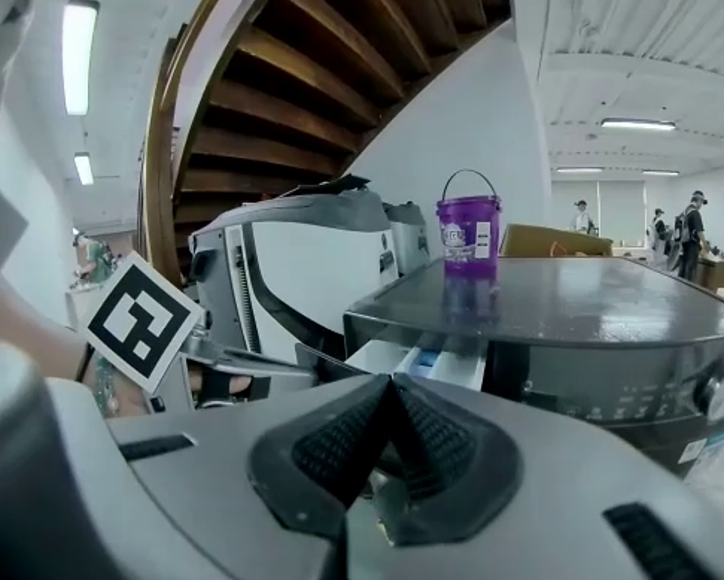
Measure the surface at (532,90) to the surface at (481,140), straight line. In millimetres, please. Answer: Best guess: 565 mm.
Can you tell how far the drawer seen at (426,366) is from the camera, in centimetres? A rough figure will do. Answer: The drawer seen at (426,366) sits about 25 cm away.
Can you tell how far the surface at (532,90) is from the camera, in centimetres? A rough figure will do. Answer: About 92 cm from the camera.
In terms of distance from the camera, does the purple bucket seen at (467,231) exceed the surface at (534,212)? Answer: no
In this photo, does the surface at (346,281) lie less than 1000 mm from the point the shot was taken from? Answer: yes
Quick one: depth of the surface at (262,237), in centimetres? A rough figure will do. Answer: It's roughly 56 cm from the lens.
